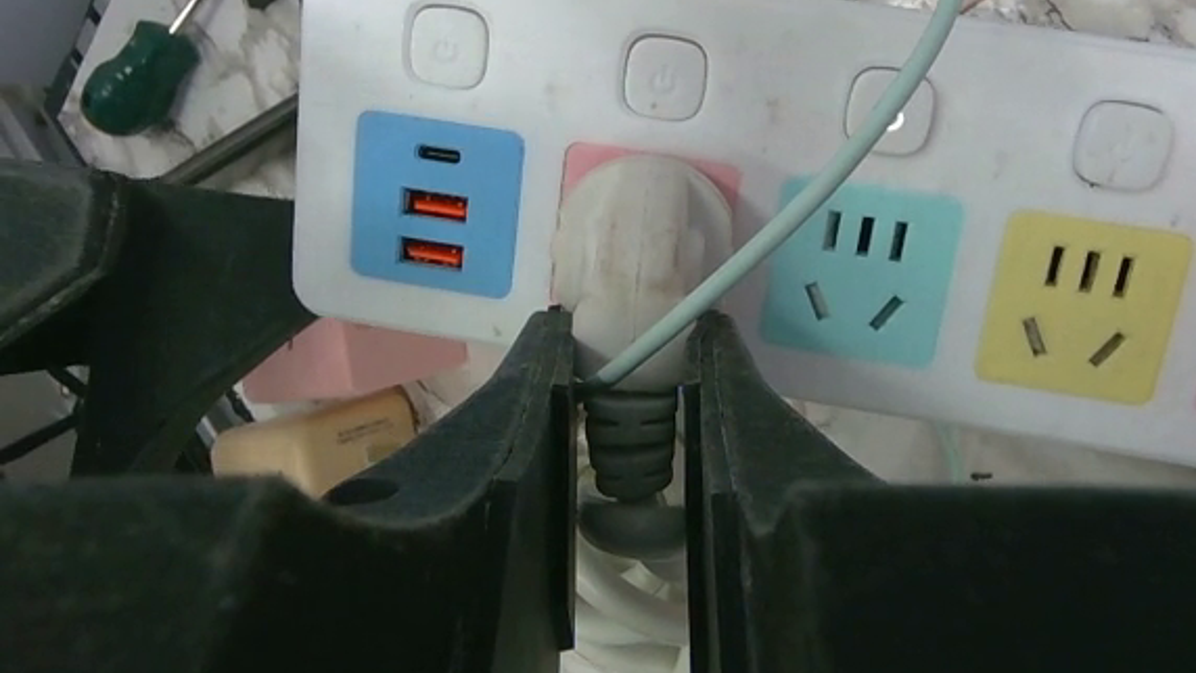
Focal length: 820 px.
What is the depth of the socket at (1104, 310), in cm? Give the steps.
True size: about 3.4 cm
Endpoints: (992, 291), (1173, 322)
Size in the image = sqrt((1173 - 992)^2 + (322 - 291)^2) = 184 px
Depth = focal length * true size / size in the image = 820 * 3.4 / 184 = 15.2 cm
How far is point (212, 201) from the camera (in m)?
0.207
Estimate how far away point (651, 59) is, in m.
0.153
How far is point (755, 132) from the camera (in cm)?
15.3
